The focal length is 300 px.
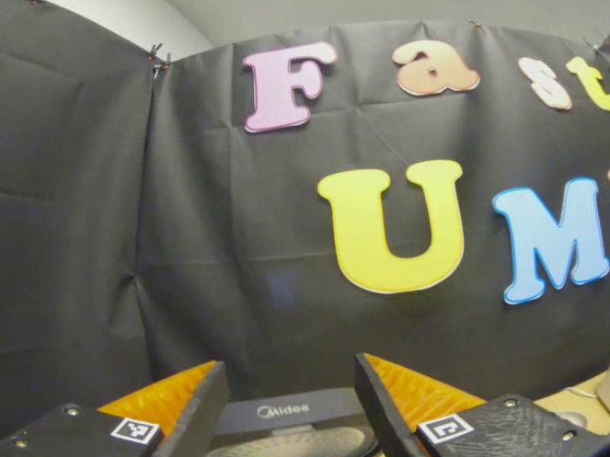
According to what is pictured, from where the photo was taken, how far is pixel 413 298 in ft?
2.01

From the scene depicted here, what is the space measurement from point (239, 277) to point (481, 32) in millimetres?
1213

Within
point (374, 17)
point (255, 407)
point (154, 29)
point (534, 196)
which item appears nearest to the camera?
point (255, 407)

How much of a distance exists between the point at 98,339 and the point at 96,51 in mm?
1033

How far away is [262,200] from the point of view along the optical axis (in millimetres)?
743

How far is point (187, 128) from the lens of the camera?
85.3 cm

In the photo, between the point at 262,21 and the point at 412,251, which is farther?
the point at 262,21

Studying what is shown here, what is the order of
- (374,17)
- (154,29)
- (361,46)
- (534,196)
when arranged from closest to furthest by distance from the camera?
(534,196)
(361,46)
(154,29)
(374,17)

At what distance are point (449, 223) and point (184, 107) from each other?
91.7cm

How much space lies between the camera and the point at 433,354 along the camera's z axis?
0.59m

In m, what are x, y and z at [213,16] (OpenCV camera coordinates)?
(-0.831, -2.242, 1.962)

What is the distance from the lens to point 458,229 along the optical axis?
60.6cm

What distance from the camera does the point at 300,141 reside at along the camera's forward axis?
29.76 inches

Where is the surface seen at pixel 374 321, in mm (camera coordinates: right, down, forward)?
(158, 239, 621)

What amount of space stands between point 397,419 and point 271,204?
0.68m

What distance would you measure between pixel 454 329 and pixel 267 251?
503 millimetres

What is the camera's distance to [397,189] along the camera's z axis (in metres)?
0.67

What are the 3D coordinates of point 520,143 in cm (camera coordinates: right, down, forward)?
(58.0, -24.3, 60.1)

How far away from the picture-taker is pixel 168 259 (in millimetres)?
750

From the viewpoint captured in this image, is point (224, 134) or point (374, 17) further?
point (374, 17)

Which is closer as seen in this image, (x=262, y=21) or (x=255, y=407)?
(x=255, y=407)

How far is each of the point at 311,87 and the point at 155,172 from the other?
0.57 m

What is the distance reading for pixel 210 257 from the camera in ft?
2.40
